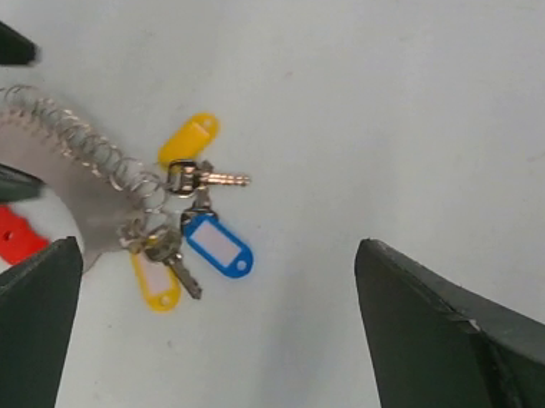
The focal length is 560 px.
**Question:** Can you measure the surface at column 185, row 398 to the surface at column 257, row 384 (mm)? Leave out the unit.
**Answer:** 42

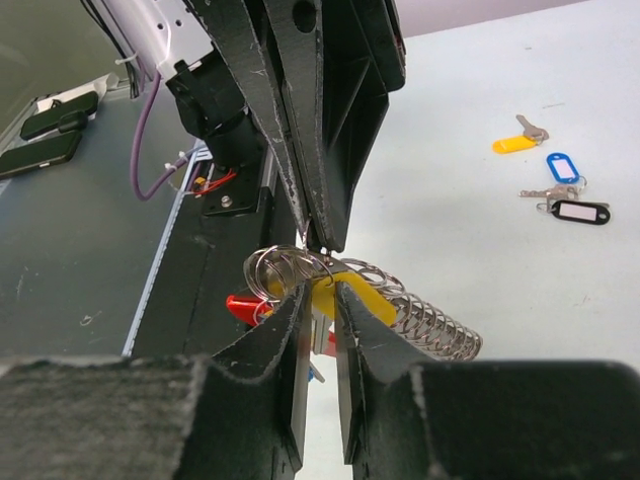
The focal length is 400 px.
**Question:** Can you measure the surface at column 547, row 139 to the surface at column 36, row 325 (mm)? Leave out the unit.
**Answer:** 616

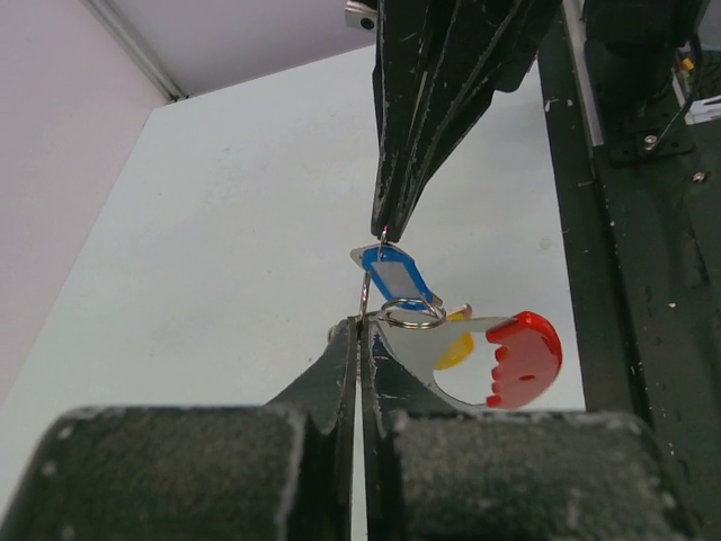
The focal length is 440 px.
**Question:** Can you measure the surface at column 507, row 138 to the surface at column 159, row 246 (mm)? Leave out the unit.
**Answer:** 494

